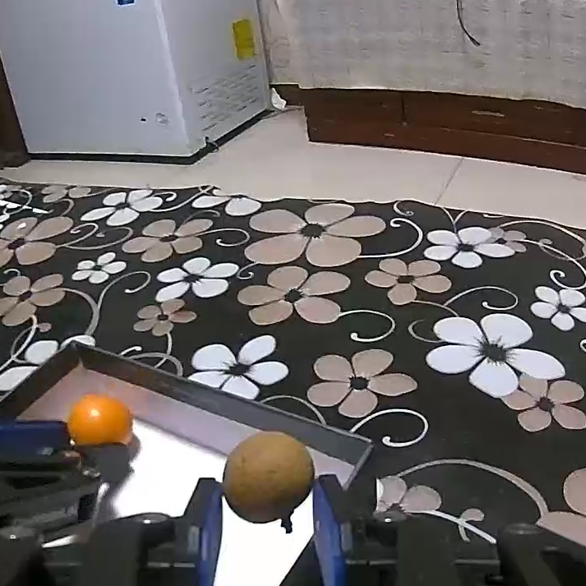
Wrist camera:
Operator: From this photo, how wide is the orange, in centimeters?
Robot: About 3.0 cm, judging by the image.
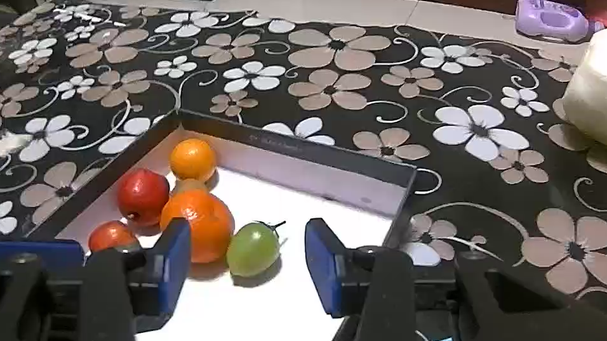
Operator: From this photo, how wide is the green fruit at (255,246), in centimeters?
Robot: About 2.7 cm, judging by the image.
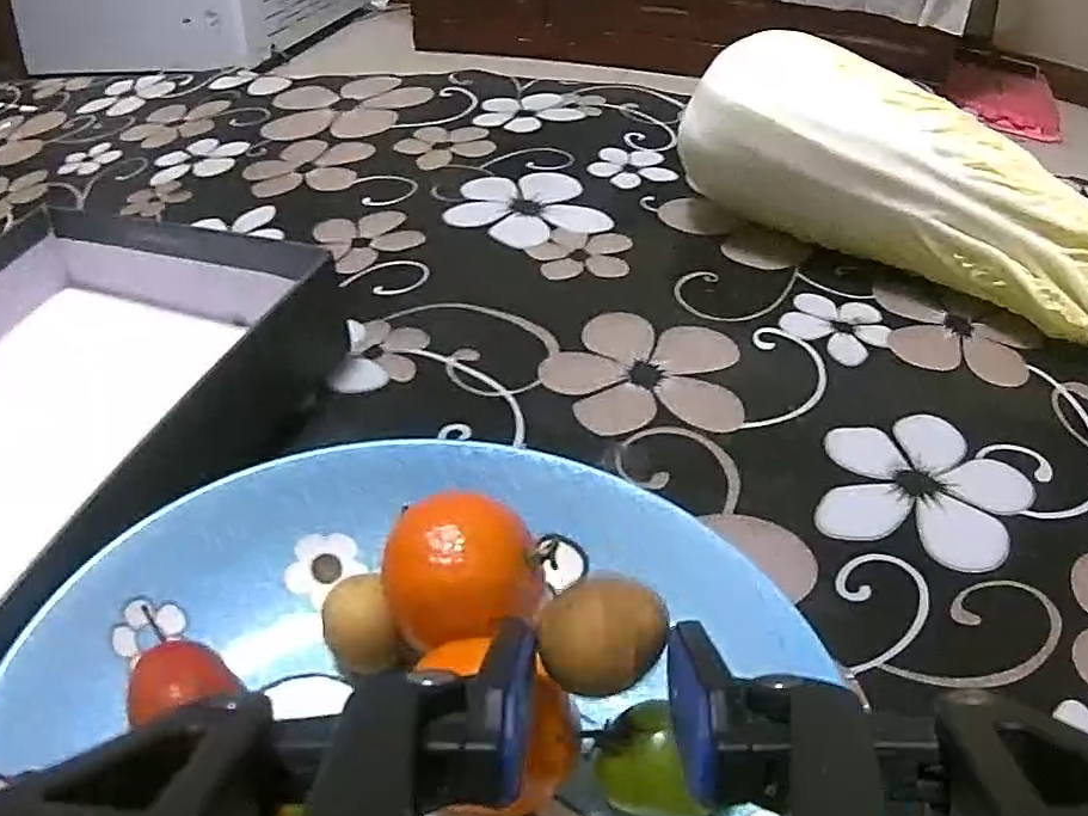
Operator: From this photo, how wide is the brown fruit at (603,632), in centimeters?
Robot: About 2.0 cm, judging by the image.
